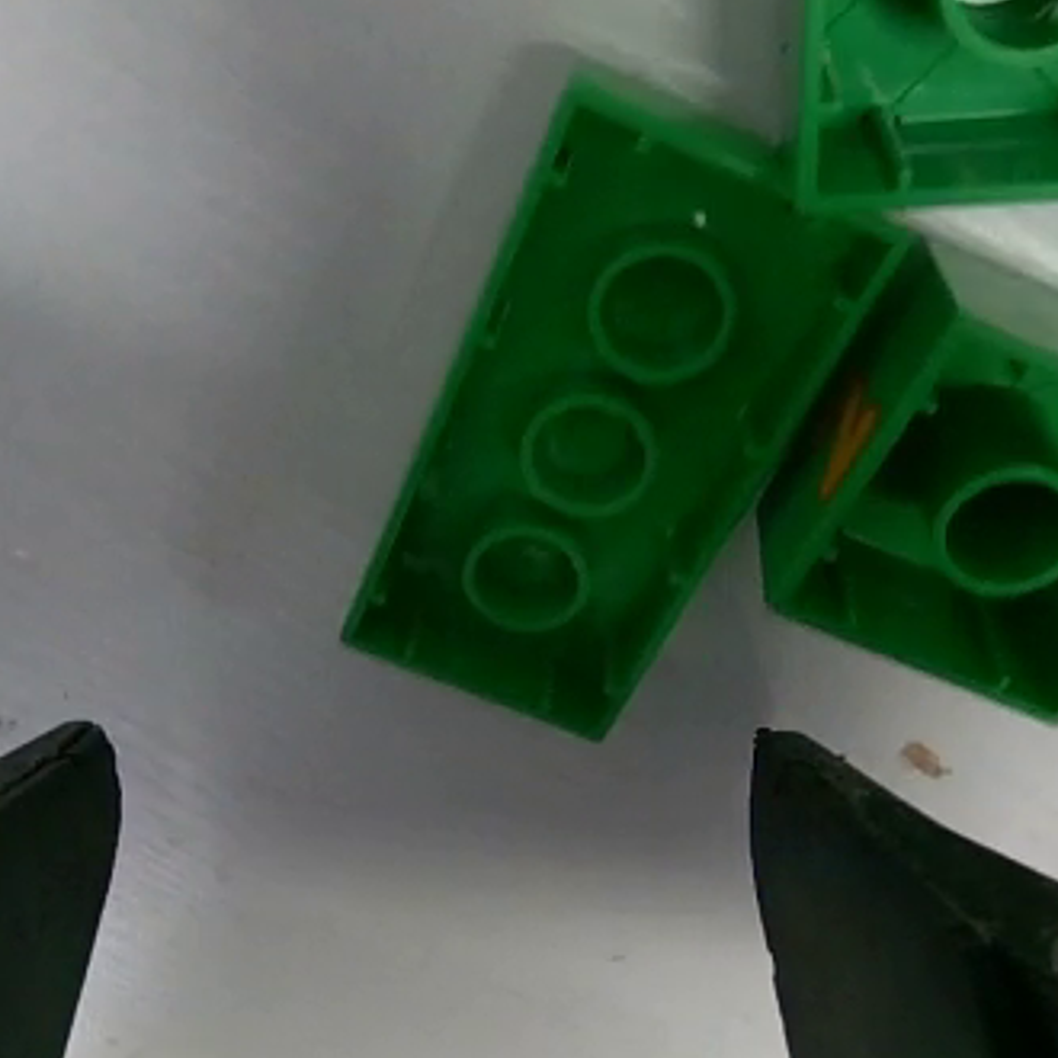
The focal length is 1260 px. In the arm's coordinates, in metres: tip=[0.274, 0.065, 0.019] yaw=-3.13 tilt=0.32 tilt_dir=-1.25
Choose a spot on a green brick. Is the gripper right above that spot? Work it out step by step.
Green brick: pixel (665, 322)
Spot straight below the gripper: (439, 701)
Error right in the picture ≈ 0.024 m
Error up in the picture ≈ 0.055 m
Picture right, in the arm's axes = (cos(yaw), sin(yaw)) = (cos(-3.13), sin(-3.13)) = (-1.000, -0.012)
Picture up, in the arm's axes = (-sin(yaw), cos(yaw)) = (0.012, -1.000)
Move = error right · picture right + error up · picture up = 0.024 · (-1.000, -0.012) + 0.055 · (0.012, -1.000) = (-0.023, -0.055) m
Target = tip + move = (0.274, 0.065) + (-0.023, -0.055) = (0.251, 0.010) m
Distance to move = √((-0.023)² + (-0.055)²) = 0.060 m
Lined up (within 0.02 m)? 0.060 ≥ 0.02, so no
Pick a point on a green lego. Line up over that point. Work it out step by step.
Green lego: pixel (1043, 11)
Spot straight below the gripper: (439, 701)
Error right in the picture ≈ 0.051 m
Error up in the picture ≈ 0.081 m
Picture right, in the arm's axes = (cos(yaw), sin(yaw)) = (cos(-3.13), sin(-3.13)) = (-1.000, -0.012)
Picture up, in the arm's axes = (-sin(yaw), cos(yaw)) = (0.012, -1.000)
Move = error right · picture right + error up · picture up = 0.051 · (-1.000, -0.012) + 0.081 · (0.012, -1.000) = (-0.050, -0.082) m
Target = tip + move = (0.274, 0.065) + (-0.050, -0.082) = (0.224, -0.017) m
Distance to move = √((-0.050)² + (-0.082)²) = 0.096 m
Lined up before the move (within 0.02 m)? 0.096 ≥ 0.02, so no
